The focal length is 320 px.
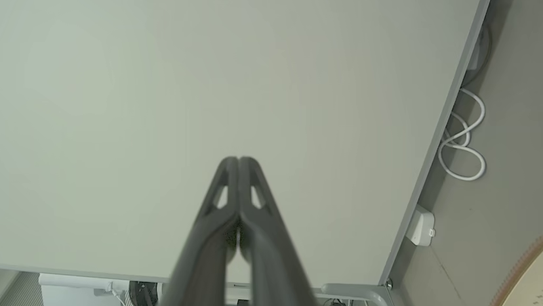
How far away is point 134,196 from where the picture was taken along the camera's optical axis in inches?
31.51

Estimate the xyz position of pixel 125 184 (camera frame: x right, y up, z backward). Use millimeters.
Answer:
(-369, -79, -781)

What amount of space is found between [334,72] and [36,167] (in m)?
0.745

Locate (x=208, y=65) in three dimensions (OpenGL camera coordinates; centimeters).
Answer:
(-13.2, 18.2, -65.6)

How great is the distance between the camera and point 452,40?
0.667 m

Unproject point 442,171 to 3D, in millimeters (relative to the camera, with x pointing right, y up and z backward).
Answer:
(439, -46, -864)

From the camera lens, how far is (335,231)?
0.892 metres

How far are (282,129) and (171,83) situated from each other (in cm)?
26.4

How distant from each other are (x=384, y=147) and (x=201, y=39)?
1.571 ft

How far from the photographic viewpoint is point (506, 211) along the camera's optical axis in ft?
2.143

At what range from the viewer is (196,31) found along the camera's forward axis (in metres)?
0.621

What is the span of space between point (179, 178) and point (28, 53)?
42.2cm

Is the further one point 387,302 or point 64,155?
point 387,302

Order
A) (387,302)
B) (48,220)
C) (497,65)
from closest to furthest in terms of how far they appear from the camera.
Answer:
(497,65), (48,220), (387,302)

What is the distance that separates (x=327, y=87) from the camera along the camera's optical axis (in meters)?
0.696

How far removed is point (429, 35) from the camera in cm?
66.0

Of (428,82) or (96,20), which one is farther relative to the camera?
(428,82)

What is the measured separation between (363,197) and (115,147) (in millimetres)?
627

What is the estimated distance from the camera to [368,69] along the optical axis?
683 millimetres

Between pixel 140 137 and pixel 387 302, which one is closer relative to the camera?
pixel 140 137

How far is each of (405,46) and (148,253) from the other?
83.6cm

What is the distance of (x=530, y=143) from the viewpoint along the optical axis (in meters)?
0.609

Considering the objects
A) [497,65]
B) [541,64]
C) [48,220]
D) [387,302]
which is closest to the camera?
[541,64]
